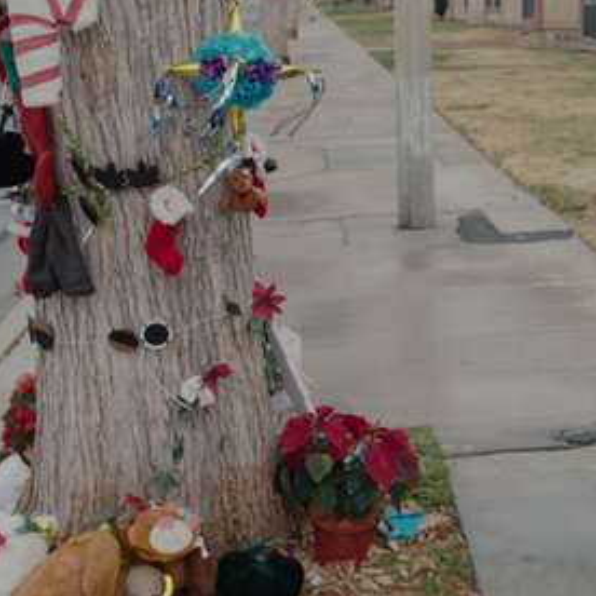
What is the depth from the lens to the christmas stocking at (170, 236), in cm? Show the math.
Opposite edges: (174, 185), (160, 272)
Physical size across the view: about 25.2 cm
Apparent size = sqrt((174 - 160)^2 + (272 - 185)^2) = 88 px
Focal length: about 1450 px
Depth = focal length * physical size / apparent size = 1450 * 25.2 / 88 = 415.2 cm
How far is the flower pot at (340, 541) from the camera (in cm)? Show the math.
Opposite edges: (309, 534), (378, 534)
Physical size across the view: about 21.2 cm
Apparent size = 378 - 309 = 69 px
Depth = focal length * physical size / apparent size = 1450 * 21.2 / 69 = 445.5 cm
